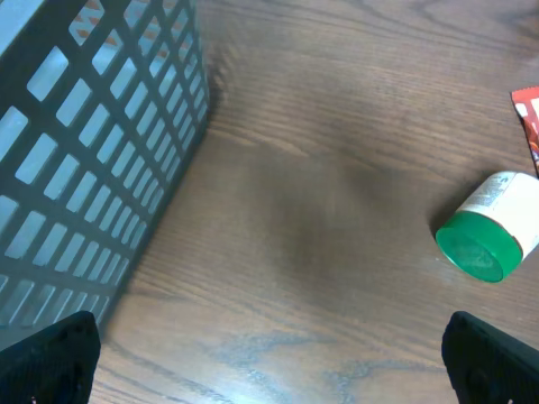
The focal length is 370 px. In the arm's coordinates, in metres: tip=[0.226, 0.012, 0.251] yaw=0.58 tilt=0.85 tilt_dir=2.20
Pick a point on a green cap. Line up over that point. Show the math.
Green cap: at (475, 242)
Spot straight below the gripper: (282, 346)
Gap right in the image: about 0.163 m
Gap up in the image: about 0.079 m
Image right, in the arm's axes = (cos(yaw), sin(yaw)) = (cos(0.58), sin(0.58)) = (0.836, 0.548)
Image up, in the arm's axes = (-sin(yaw), cos(yaw)) = (-0.548, 0.836)
Move = gap right * image right + gap up * image up = 0.163 * (0.836, 0.548) + 0.079 * (-0.548, 0.836) = (0.093, 0.155) m
Target = tip + move = (0.226, 0.012) + (0.093, 0.155) = (0.319, 0.167) m
Length of the move = sqrt(0.093^2 + 0.155^2) = 0.181 m
Already lined up (within 0.02 m)? 0.181 >= 0.02, so no
